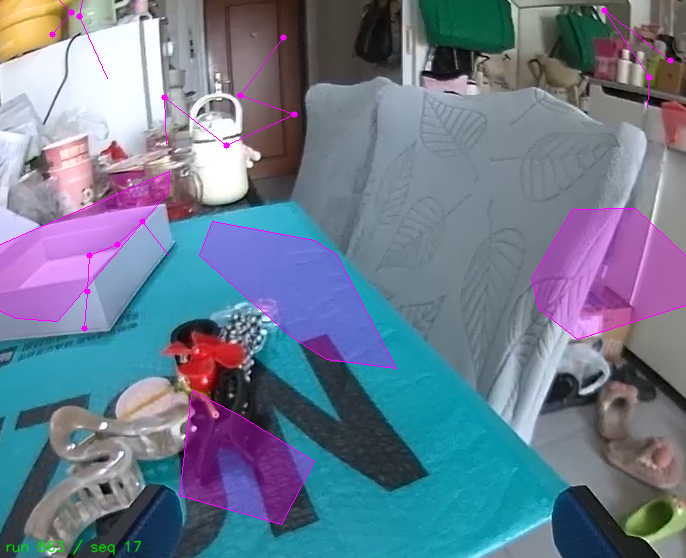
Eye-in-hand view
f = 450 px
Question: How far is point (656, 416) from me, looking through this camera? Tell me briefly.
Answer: Estimated at 119.5 centimetres.

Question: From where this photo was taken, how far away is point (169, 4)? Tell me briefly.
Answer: About 305.5 centimetres.

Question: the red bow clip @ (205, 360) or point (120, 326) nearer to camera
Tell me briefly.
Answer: the red bow clip @ (205, 360)

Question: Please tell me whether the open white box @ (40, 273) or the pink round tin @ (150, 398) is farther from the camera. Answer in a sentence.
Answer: The farther one is the open white box.

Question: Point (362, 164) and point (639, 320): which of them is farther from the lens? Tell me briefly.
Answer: Farther: point (639, 320)

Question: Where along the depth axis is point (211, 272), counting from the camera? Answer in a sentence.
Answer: It's roughly 49.2 centimetres from the lens.

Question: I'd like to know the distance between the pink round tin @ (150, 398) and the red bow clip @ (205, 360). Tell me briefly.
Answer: Looks like 5.5 centimetres.

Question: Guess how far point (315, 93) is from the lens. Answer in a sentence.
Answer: That's 112.2 centimetres.

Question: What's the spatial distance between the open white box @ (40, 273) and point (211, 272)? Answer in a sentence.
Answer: I get 29.0 centimetres.

